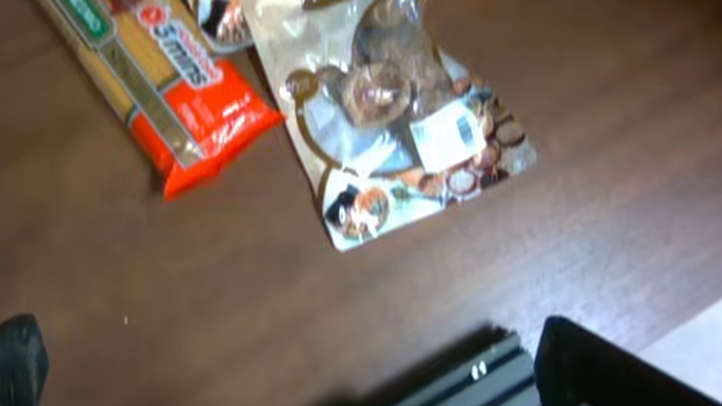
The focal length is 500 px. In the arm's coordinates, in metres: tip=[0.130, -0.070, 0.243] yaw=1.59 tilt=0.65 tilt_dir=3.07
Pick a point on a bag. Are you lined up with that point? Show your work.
Bag: pixel (407, 136)
Spot straight below the gripper: (270, 289)
Error right in the picture ≈ 0.097 m
Error up in the picture ≈ 0.107 m
Picture right, in the arm's axes = (cos(yaw), sin(yaw)) = (cos(1.59), sin(1.59)) = (-0.019, 1.000)
Picture up, in the arm's axes = (-sin(yaw), cos(yaw)) = (-1.000, -0.019)
Move = error right · picture right + error up · picture up = 0.097 · (-0.019, 1.000) + 0.107 · (-1.000, -0.019) = (-0.109, 0.095) m
New position = tip + move = (0.130, -0.070) + (-0.109, 0.095) = (0.021, 0.025) m
Length of the move = √((-0.109)² + 0.095²) = 0.145 m
Lined up (within 0.02 m)? 0.145 ≥ 0.02, so no
